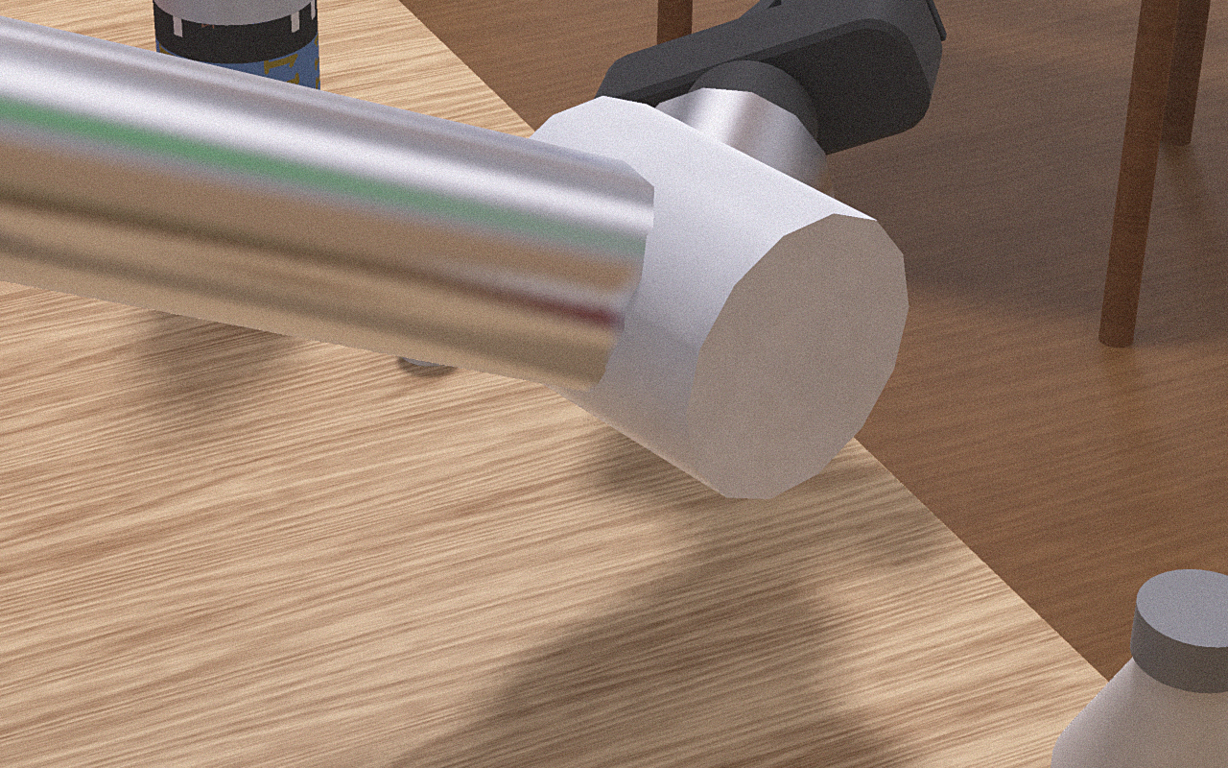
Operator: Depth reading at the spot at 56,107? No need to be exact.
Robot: The camera is 0.72m from the spot at 56,107.
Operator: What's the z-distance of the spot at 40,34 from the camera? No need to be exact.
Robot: 0.74m, roughly.
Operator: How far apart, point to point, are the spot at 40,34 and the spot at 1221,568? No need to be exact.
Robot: Around 1.42m, point to point.
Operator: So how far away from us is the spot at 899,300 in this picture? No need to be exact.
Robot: About 0.83m from the camera.
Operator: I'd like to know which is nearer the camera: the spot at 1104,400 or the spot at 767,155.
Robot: The spot at 767,155 is closer.
